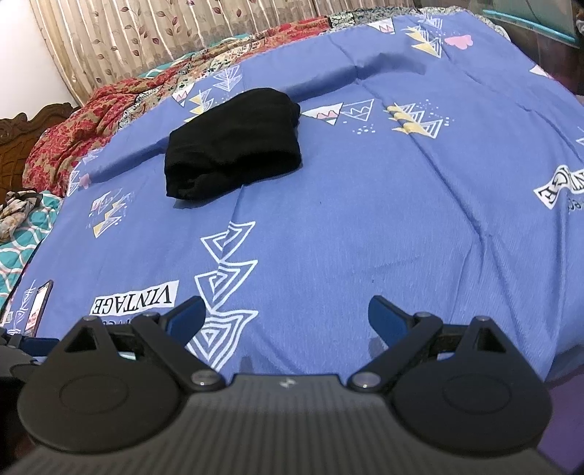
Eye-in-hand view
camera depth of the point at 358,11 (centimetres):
69.6
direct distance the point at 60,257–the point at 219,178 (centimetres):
45.7
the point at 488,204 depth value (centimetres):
21.6
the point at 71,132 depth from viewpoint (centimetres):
77.9
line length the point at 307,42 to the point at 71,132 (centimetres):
93.9
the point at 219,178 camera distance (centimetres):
38.8
